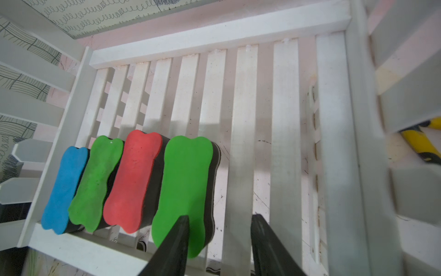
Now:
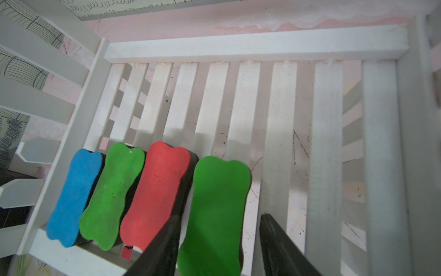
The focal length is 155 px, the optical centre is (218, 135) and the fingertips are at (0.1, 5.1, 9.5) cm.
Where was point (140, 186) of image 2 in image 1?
[120, 171]
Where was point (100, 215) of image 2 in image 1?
[86, 201]
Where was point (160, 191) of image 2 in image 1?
[136, 173]
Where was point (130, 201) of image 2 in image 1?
[111, 185]
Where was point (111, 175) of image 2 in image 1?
[95, 165]
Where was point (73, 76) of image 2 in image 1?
[61, 83]
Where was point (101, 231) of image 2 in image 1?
[87, 215]
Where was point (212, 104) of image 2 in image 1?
[185, 93]
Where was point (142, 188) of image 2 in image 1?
[121, 172]
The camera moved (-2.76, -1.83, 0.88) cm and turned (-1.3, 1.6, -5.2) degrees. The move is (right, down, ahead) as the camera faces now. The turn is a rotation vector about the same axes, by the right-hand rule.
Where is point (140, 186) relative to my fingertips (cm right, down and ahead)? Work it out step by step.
Same point in image 1: (120, 171)
Lens distortion: small
With the camera's turn undone = (120, 171) rotated by (1.3, -1.6, 5.2) degrees = (112, 159)
Parallax in x = 112 − 140 = -28 px
Pixels from centre = 112 − 218 = -106 px
Depth = (focal length × move right − pixels from centre × move ahead) / parallax = (155 × (-2.76) − (-106) × 0.88) / (-28) = (-427.8 − (-93.28)) / (-28) = -334.52 / (-28) = 11.9 cm
Right of the camera ≈ -6.0 cm
Down from the camera ≈ 3.7 cm
From the fingertips = (right, down, depth) − fingertips = (-6.0, 3.7, 11.9) − (0.1, 5.1, 9.5) = (-6.1, -1.4, 2.4) cm
Between the fingers? no
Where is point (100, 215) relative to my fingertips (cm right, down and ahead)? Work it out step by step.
Same point in image 1: (86, 201)
Lens distortion: small
With the camera's turn undone = (86, 201) rotated by (1.3, -1.6, 5.2) degrees = (74, 186)
Parallax in y = 186 − 215 = -29 px
Pixels from centre = 186 − 135 = 51 px
Depth = (focal length × move down − pixels from centre × move ahead) / parallax = (155 × (-1.83) − 51 × 0.88) / (-29) = (-283.65 − 44.88) / (-29) = -328.53 / (-29) = 11.3 cm
Right of the camera ≈ -8.7 cm
Down from the camera ≈ 5.5 cm
From the fingertips = (right, down, depth) − fingertips = (-8.7, 5.5, 11.3) − (0.1, 5.1, 9.5) = (-8.8, 0.4, 1.8) cm
Between the fingers? no
